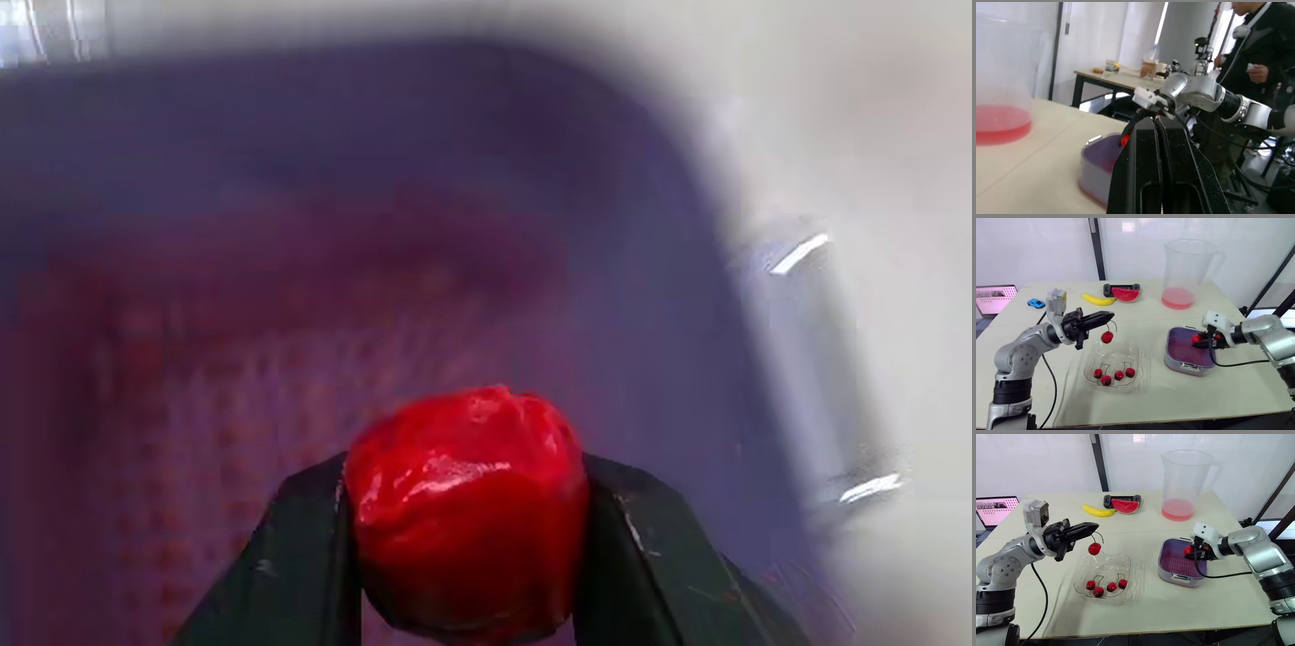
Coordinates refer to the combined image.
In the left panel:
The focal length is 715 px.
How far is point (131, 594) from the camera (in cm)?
15.6
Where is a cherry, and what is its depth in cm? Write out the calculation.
Location: (466, 504)
Edge pixels: (356, 542), (587, 500)
Size in pixels = sqrt((587 - 356)**2 + (542 - 500)**2) = 235 px
Physical size ~ 2.5 cm
Depth = focal length * physical size / size in pixels = 715 * 2.5 / 235 = 7.6 cm
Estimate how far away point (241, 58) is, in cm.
10.9
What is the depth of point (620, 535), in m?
0.07
